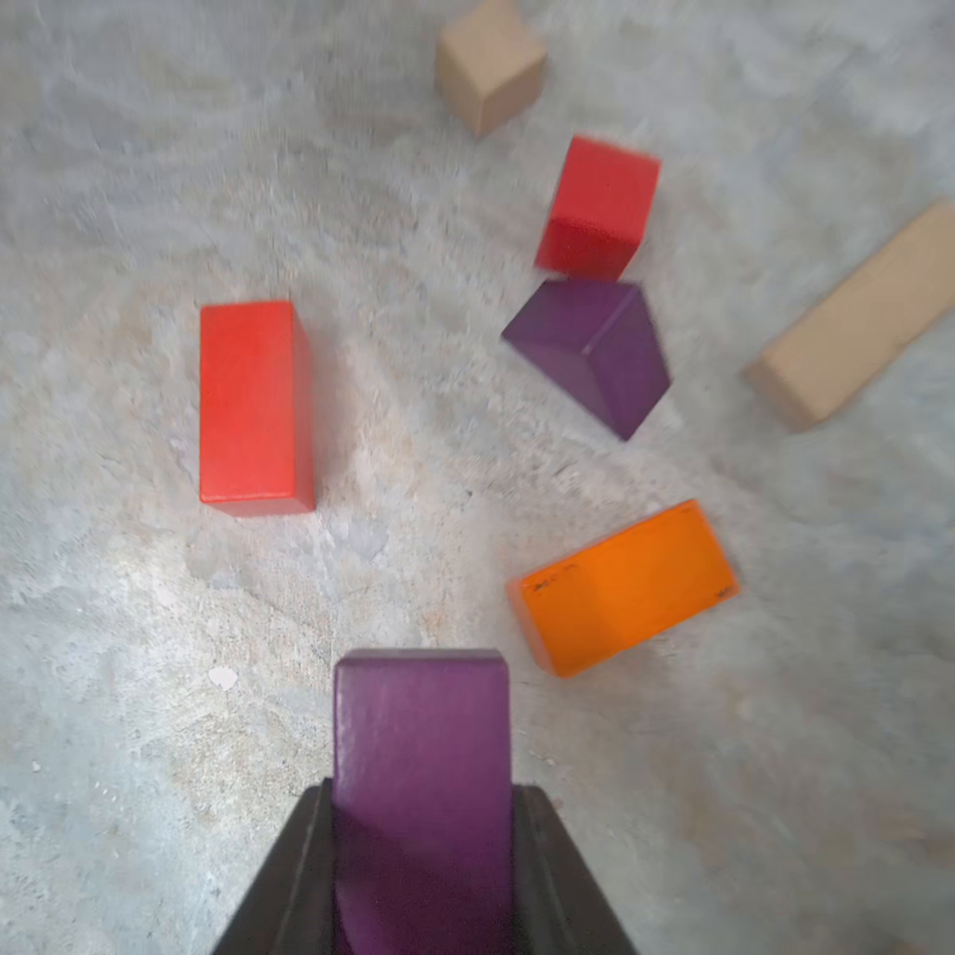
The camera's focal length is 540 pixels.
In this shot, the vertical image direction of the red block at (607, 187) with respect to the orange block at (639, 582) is up.
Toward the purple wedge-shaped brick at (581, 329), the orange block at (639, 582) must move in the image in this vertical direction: up.
